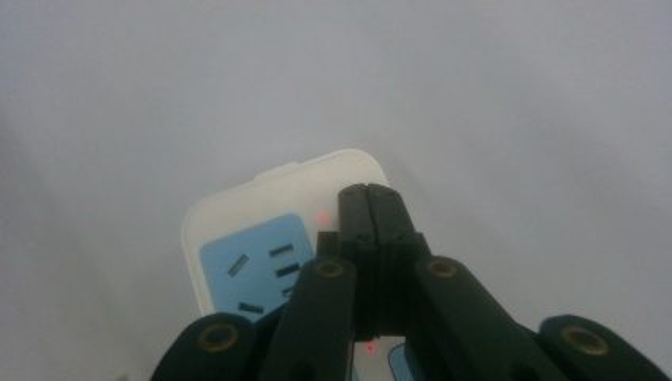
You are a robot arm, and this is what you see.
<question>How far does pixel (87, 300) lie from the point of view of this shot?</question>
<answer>13.4 cm</answer>
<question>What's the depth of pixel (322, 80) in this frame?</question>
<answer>15.6 cm</answer>
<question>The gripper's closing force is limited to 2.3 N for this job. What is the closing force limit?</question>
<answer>2.3 N</answer>
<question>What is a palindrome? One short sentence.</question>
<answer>A palindrome is a word or phrase that reads the same forwards and backwards.</answer>
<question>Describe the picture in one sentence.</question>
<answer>A dark gripper is over a white power strip with blue socket panels, seen against a plain pale background.</answer>
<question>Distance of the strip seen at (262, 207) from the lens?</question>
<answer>11.5 cm</answer>
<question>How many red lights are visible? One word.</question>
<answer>Two</answer>
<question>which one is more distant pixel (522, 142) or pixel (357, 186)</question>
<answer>pixel (522, 142)</answer>
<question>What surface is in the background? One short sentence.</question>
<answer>It is a plain, pale grey surface.</answer>
